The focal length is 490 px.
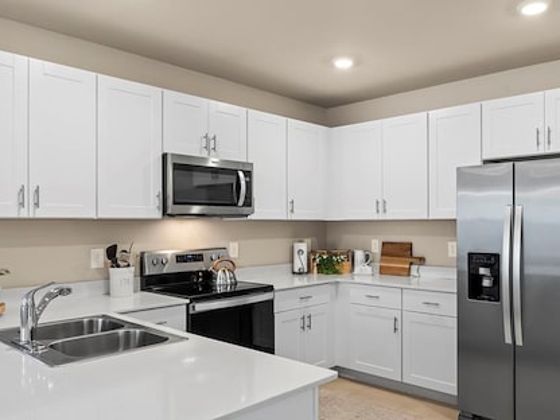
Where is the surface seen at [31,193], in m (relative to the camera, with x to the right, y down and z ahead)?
(-1.34, -0.09, 2.80)

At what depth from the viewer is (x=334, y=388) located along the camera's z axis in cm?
392

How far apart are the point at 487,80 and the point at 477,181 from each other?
1257mm

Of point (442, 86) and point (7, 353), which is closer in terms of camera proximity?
point (7, 353)

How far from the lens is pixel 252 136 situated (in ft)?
13.0

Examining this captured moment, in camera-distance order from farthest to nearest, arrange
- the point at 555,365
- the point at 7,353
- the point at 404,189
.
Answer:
the point at 404,189 → the point at 555,365 → the point at 7,353

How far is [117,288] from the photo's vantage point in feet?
10.7

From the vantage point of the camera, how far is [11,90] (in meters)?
2.76

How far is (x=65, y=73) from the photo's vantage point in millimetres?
2958

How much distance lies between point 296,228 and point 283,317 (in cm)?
124

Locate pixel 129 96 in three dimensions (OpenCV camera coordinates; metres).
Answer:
(-0.94, -0.71, 3.24)

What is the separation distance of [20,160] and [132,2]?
1043 millimetres

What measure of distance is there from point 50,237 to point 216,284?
110 cm

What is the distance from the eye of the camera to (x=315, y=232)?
16.3 feet

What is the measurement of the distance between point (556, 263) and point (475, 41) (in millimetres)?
1531

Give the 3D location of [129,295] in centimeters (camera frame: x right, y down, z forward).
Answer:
(-97, 56, 328)

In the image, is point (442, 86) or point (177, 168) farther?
point (442, 86)

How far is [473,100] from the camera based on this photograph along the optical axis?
157 inches

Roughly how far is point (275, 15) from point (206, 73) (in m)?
1.25

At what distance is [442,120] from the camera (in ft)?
12.6

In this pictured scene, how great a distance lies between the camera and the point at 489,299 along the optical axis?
3.02 m

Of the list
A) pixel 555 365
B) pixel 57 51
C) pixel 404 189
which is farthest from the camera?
pixel 404 189

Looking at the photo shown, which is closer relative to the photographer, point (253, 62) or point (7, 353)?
point (7, 353)
